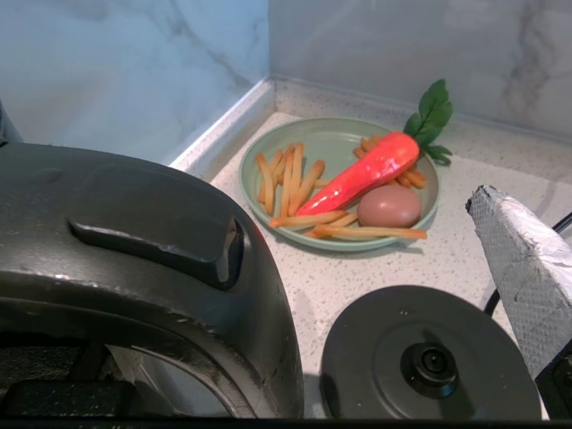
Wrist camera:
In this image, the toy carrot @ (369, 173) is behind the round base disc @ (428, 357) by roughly 12.2 cm.
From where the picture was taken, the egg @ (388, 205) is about 33.3 cm away.
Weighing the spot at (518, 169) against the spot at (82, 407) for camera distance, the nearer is the spot at (82, 407).
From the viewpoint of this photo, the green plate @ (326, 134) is 45.1 cm away.
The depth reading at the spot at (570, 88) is 37.0 cm.
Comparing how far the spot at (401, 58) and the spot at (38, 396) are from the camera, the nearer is the spot at (38, 396).
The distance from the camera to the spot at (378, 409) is 23.5 cm.
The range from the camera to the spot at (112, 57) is 28.3 cm.
